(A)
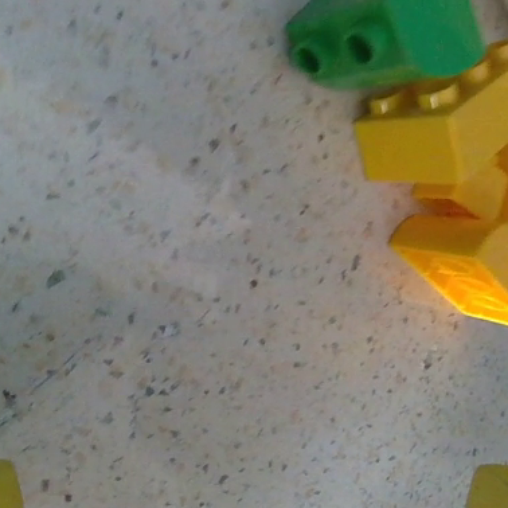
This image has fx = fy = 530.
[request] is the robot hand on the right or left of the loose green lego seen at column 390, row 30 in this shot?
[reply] left
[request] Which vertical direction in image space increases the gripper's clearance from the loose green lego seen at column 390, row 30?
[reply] down
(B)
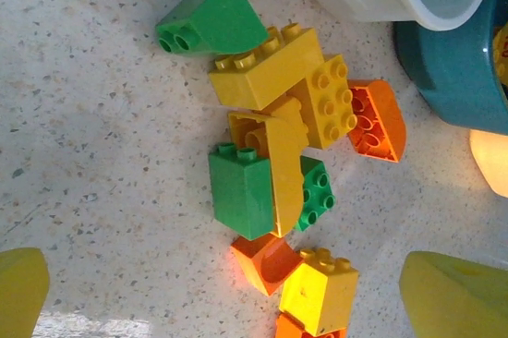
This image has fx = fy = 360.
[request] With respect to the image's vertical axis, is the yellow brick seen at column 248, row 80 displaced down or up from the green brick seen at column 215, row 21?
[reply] down
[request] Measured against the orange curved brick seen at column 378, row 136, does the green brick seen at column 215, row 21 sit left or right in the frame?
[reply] left
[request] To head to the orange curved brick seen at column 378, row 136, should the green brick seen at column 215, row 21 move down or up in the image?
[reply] down
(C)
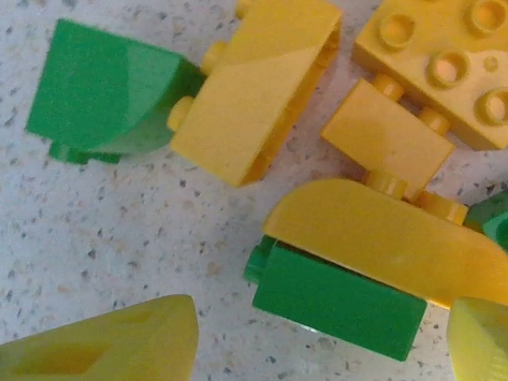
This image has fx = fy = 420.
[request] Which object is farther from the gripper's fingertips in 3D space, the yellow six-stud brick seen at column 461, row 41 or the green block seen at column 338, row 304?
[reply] yellow six-stud brick
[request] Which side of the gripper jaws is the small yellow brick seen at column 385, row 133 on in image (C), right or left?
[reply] right
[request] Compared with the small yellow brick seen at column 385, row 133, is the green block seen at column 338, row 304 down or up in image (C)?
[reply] down
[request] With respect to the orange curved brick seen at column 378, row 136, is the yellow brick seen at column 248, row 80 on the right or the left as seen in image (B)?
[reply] left
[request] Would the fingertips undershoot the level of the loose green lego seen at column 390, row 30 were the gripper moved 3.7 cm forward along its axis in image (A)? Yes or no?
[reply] Yes
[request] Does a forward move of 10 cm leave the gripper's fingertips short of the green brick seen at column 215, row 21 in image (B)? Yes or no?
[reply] No
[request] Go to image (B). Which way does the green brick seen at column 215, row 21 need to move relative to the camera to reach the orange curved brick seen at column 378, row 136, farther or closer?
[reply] farther
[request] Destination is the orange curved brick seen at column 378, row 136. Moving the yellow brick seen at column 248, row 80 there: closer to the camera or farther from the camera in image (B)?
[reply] farther
